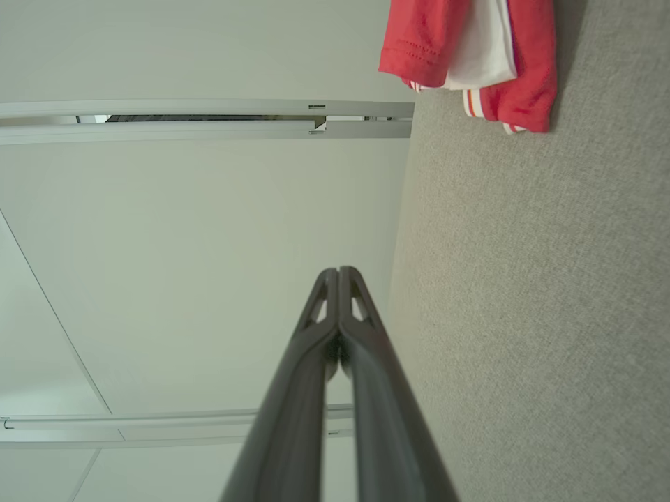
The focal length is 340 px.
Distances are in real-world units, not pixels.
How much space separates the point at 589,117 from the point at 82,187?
3.089ft

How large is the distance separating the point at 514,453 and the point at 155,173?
816 millimetres

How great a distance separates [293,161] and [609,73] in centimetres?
67.5

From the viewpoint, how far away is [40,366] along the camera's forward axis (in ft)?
3.582

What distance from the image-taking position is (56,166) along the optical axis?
0.744 m

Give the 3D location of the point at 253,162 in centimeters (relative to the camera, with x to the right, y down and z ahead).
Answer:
(-18.4, -20.1, 77.2)

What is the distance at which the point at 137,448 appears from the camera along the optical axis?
1330 millimetres

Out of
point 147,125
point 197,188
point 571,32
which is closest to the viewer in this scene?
point 571,32

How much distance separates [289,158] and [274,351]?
0.625 meters

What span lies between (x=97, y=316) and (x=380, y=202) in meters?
0.880

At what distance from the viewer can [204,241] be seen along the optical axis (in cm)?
87.6

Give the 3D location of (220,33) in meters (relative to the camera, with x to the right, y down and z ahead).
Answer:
(-0.216, -0.410, 0.632)

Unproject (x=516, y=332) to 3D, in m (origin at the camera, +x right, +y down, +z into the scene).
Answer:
(0.118, 0.053, 0.227)

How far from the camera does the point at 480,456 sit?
28.3 cm

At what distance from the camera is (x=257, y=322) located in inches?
40.80

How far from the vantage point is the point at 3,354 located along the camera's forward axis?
1.051m

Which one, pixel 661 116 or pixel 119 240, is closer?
pixel 661 116

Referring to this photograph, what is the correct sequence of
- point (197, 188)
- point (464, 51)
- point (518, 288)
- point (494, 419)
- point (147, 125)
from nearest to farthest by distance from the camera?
point (464, 51) < point (518, 288) < point (494, 419) < point (147, 125) < point (197, 188)

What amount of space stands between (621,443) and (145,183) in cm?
88.1

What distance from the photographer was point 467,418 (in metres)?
0.299

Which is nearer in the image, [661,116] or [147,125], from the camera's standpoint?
[661,116]

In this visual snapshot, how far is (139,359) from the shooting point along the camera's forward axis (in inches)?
43.21

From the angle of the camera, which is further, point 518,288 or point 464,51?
point 518,288
